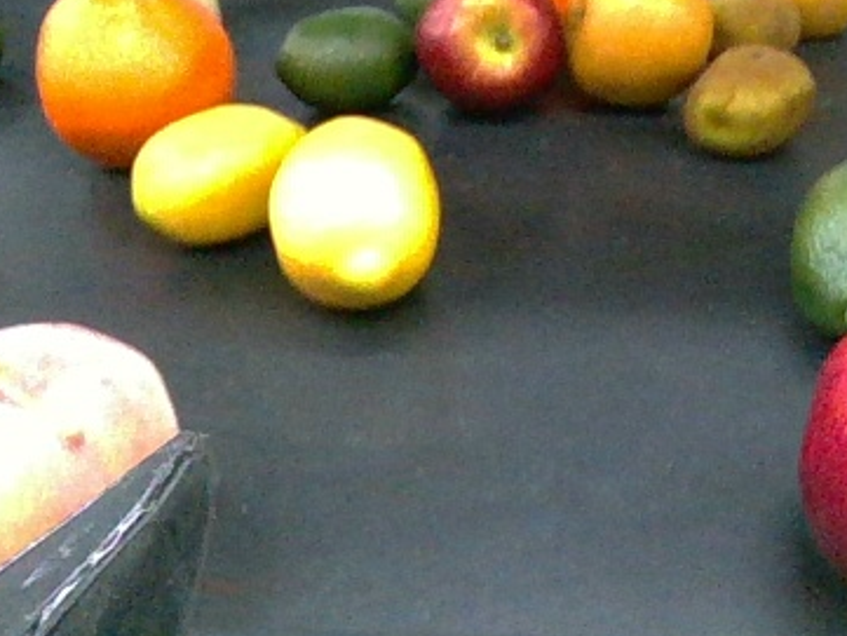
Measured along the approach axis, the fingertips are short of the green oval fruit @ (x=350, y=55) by 42.5 centimetres.
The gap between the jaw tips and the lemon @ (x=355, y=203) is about 27.9 centimetres.
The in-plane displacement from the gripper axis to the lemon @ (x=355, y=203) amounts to 7.7 centimetres left and 9.4 centimetres down.
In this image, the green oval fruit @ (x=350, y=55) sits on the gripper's left.
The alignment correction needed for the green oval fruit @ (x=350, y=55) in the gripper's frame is 10.9 centimetres left and 9.0 centimetres down.
